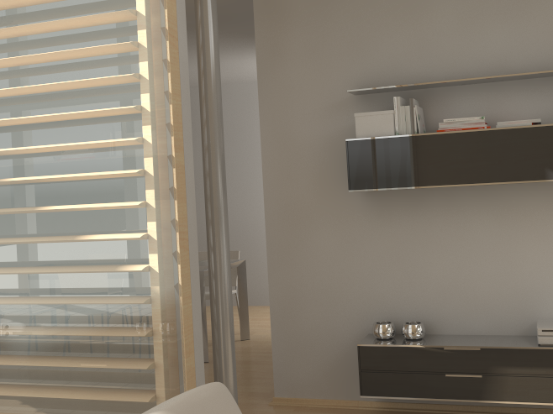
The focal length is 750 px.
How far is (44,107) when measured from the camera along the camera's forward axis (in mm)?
2700

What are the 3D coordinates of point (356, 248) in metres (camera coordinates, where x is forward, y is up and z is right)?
(4.67, -0.26, 0.50)

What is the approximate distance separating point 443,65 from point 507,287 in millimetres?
1368

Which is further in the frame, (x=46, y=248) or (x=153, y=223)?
(x=153, y=223)

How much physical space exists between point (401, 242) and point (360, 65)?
1.13m

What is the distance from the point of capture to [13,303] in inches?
99.1

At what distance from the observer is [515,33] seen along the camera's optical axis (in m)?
4.28

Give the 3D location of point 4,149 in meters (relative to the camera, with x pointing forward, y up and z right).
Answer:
(2.49, 0.19, -0.91)

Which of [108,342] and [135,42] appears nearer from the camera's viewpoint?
[108,342]

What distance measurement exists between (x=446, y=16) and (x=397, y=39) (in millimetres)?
325

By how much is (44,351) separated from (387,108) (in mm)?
2665

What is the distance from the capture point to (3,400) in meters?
2.46

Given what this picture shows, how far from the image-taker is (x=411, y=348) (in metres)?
4.27

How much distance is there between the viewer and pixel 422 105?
4485mm

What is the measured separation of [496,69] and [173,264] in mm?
2217

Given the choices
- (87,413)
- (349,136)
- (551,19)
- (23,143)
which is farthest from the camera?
(349,136)

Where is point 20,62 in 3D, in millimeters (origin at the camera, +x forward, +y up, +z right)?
(2581, 502, -887)

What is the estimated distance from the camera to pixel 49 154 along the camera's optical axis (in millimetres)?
2715

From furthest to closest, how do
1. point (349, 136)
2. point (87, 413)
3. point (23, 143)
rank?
point (349, 136) → point (87, 413) → point (23, 143)

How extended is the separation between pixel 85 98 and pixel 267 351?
156 inches

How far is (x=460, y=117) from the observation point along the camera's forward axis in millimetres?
4411

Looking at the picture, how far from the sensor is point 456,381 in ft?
13.8

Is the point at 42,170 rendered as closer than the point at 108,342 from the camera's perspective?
Yes
